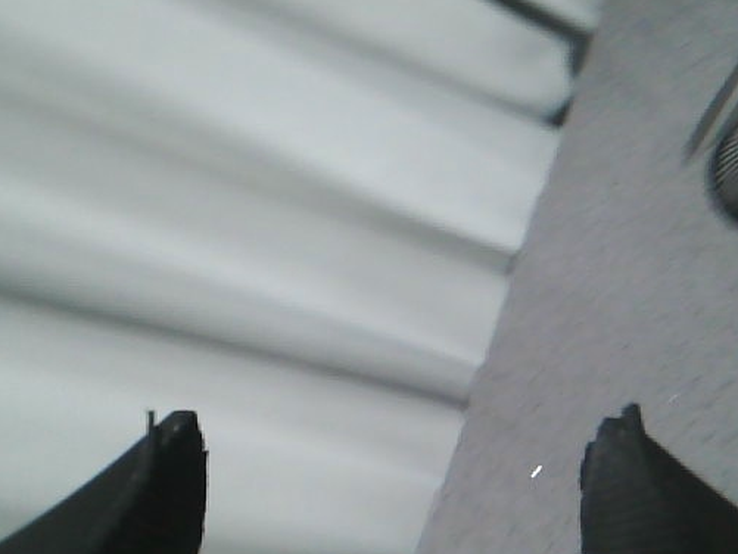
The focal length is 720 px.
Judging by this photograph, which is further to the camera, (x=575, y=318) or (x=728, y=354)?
(x=575, y=318)

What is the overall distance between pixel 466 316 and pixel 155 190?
0.283 m

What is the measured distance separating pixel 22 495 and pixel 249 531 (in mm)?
167

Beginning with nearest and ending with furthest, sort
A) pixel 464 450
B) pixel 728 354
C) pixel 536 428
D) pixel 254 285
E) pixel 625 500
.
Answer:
1. pixel 625 500
2. pixel 728 354
3. pixel 254 285
4. pixel 536 428
5. pixel 464 450

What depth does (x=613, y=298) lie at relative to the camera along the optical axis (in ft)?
1.824

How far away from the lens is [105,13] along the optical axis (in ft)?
1.596

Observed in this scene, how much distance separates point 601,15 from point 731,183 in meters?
0.355

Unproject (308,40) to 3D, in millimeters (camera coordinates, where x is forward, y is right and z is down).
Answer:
(538, -45, -175)

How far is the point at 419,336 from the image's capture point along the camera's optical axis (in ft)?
2.003

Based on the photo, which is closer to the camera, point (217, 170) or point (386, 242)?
point (217, 170)

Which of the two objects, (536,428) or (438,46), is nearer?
(536,428)

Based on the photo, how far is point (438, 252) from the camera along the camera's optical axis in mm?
631

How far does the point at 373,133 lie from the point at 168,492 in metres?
0.496

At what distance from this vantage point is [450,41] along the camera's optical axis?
2.123ft

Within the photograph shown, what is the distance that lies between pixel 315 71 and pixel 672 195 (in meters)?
0.285

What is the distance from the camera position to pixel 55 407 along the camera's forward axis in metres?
0.511

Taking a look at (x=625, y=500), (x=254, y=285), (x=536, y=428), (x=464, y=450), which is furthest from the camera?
(x=464, y=450)

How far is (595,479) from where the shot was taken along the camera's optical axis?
0.109 m

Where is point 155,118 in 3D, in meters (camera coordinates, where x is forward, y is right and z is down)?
(0.517, -0.150, -0.112)

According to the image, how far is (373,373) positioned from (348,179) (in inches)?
6.56

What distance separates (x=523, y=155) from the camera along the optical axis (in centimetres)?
64.4

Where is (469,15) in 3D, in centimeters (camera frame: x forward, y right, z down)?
(65.2, 9.1, -23.7)

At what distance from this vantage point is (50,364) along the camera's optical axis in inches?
18.19
